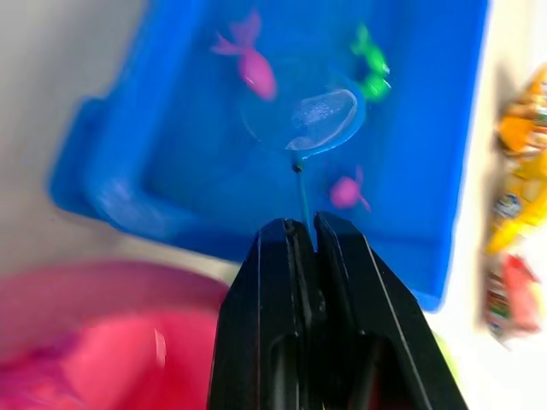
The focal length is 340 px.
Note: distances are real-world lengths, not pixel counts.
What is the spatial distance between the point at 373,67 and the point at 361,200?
0.294 ft

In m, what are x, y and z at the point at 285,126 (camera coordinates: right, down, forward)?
(0.006, -0.038, 0.168)

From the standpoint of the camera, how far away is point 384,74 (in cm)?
22.6

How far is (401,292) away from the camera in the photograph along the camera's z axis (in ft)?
0.207

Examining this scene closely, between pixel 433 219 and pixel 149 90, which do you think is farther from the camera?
pixel 433 219

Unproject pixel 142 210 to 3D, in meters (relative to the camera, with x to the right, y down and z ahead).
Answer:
(-0.036, 0.002, 0.092)

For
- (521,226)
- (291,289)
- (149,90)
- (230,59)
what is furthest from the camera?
(521,226)

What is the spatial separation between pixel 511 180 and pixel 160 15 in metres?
0.437

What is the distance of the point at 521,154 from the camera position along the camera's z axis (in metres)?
0.387

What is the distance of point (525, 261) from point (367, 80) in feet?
1.054

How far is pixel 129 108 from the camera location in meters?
0.090

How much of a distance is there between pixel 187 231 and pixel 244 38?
120mm

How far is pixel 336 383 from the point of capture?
0.060m

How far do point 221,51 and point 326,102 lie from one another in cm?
5.9

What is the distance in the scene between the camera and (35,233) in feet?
0.402

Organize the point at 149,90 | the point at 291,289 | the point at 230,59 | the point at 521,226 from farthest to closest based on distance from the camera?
the point at 521,226 → the point at 230,59 → the point at 149,90 → the point at 291,289

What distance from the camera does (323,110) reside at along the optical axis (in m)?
0.172

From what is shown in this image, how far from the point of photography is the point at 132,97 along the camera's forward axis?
0.299 ft

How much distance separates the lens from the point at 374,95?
0.730 ft

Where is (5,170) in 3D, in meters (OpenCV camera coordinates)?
(-0.096, -0.011, 0.118)

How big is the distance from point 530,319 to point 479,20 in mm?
327

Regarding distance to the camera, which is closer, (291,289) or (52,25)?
(291,289)
